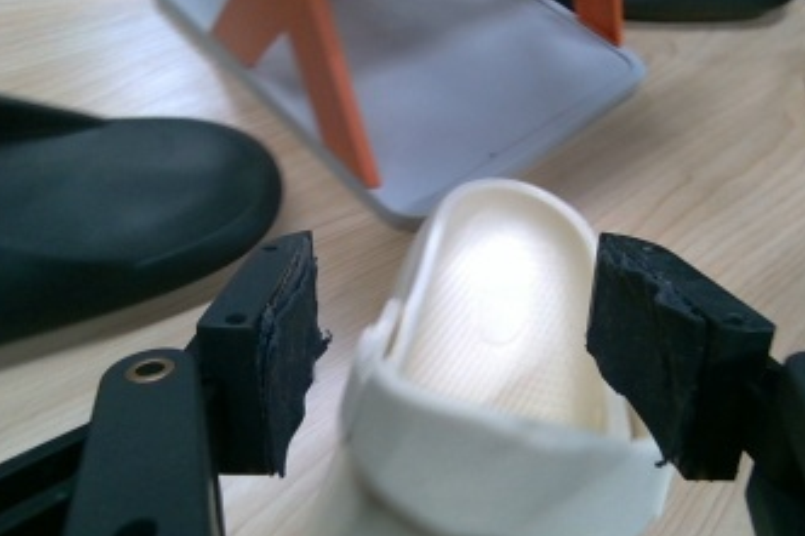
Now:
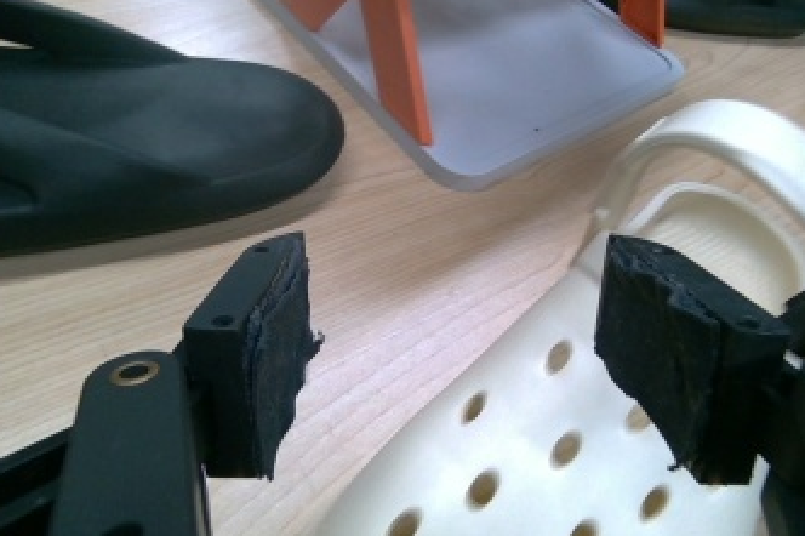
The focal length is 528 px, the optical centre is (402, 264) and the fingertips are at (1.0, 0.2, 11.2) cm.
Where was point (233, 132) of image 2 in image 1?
[161, 201]
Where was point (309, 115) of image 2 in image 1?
[241, 172]
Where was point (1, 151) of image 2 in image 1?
out of view
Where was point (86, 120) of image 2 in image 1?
out of view
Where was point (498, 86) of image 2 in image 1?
[451, 107]
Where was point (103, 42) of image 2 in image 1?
[11, 114]
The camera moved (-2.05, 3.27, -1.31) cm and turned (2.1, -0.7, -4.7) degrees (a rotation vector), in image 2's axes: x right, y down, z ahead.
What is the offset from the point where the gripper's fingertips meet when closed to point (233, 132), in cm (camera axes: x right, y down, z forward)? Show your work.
In image 1: (161, 201)
Lens distortion: small
Without the rotation = (161, 201) rotated by (-2.1, 0.7, 4.7) degrees = (175, 202)
Shift in y = 202 - 132 = 70 px
Pixels from centre = 202 - 264 = -62 px
Depth = (focal length · move down - pixels from centre · move ahead) / shift = (528 · 3.27 - (-62) · (-1.31)) / 70 = (1726.56 - 81.22) / 70 = 1645.34 / 70 = 23.5 cm
Right of the camera = (x - centre x) · depth / focal length = (233 - 402) · 23.5 / 528 = -7.5 cm
Down from the camera = (y - centre y) · depth / focal length = (132 - 264) · 23.5 / 528 = -5.9 cm
From the fingertips = (right, down, depth) - fingertips = (-7.5, -5.9, 23.5) - (1.0, 0.2, 11.2) = (-8.5, -6.1, 12.3) cm
Between the fingers? no
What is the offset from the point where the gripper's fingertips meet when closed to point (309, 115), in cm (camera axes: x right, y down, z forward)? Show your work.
In image 1: (241, 172)
Lens distortion: small
Without the rotation = (241, 172) rotated by (-2.1, 0.7, 4.7) degrees = (256, 180)
Shift in y = 180 - 115 = 65 px
Pixels from centre = 180 - 264 = -84 px
Depth = (focal length · move down - pixels from centre · move ahead) / shift = (528 · 3.27 - (-84) · (-1.31)) / 65 = (1726.56 - 110.04) / 65 = 1616.52 / 65 = 24.9 cm
Right of the camera = (x - centre x) · depth / focal length = (309 - 402) · 24.9 / 528 = -4.4 cm
Down from the camera = (y - centre y) · depth / focal length = (115 - 264) · 24.9 / 528 = -7.0 cm
From the fingertips = (right, down, depth) - fingertips = (-4.4, -7.0, 24.9) - (1.0, 0.2, 11.2) = (-5.4, -7.2, 13.7) cm
Between the fingers? no
